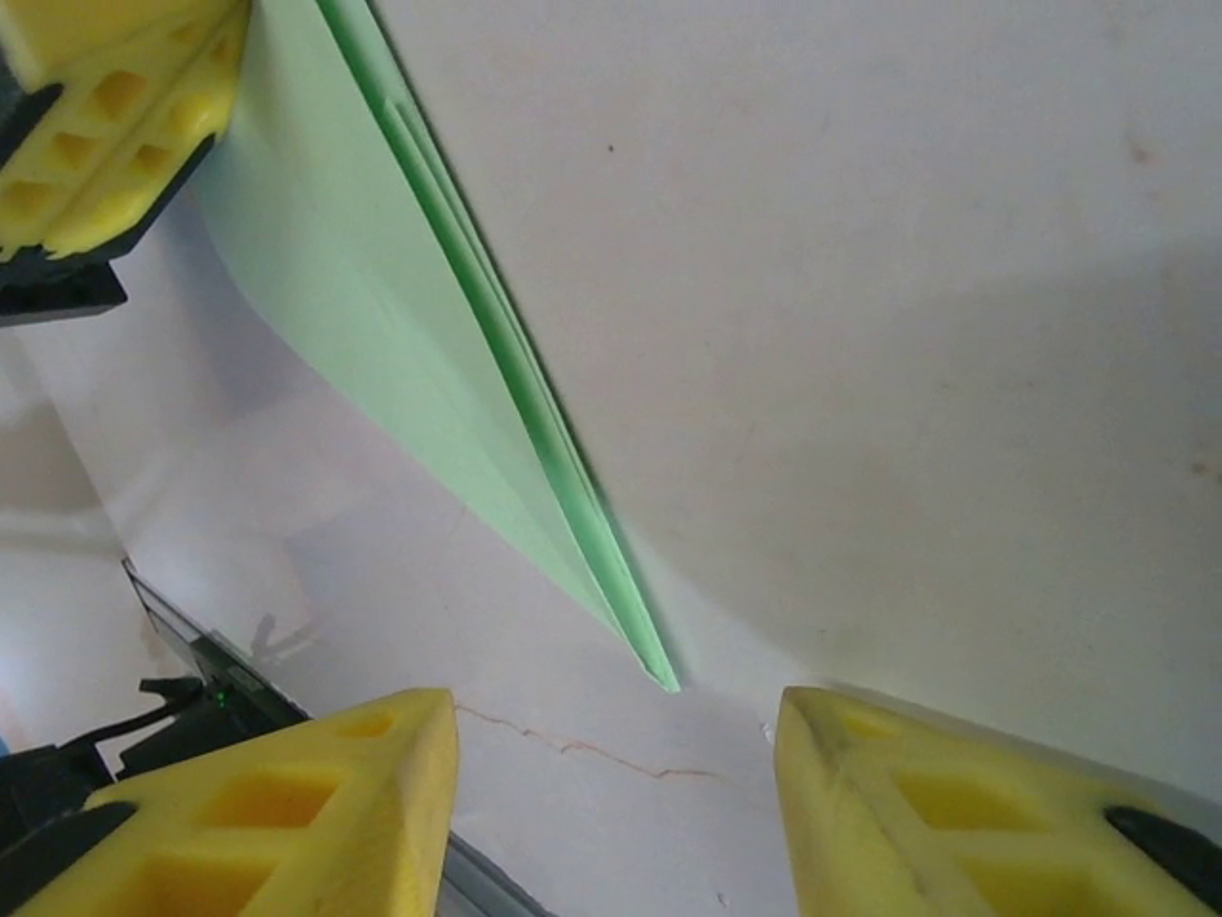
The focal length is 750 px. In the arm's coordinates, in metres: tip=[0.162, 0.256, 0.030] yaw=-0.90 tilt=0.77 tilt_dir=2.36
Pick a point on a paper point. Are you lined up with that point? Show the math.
Paper point: at (659, 673)
Where the gripper would land if lowered vertically: (720, 639)
Offset right in the image ≈ -0.010 m
Offset up in the image ≈ -0.015 m
Image right, in the arm's axes = (cos(yaw), sin(yaw)) = (cos(-0.90), sin(-0.90)) = (0.622, -0.783)
Image up, in the arm's axes = (-sin(yaw), cos(yaw)) = (0.783, 0.622)
Move = offset right * image right + offset up * image up = -0.010 * (0.622, -0.783) + (-0.015) * (0.783, 0.622) = (-0.018, -0.001) m
Goal = tip + move = (0.162, 0.256) + (-0.018, -0.001) = (0.144, 0.255) m
Distance to move = sqrt((-0.018)^2 + (-0.001)^2) = 0.018 m
Lined up (within 0.02 m)? 0.018 < 0.02, so yes
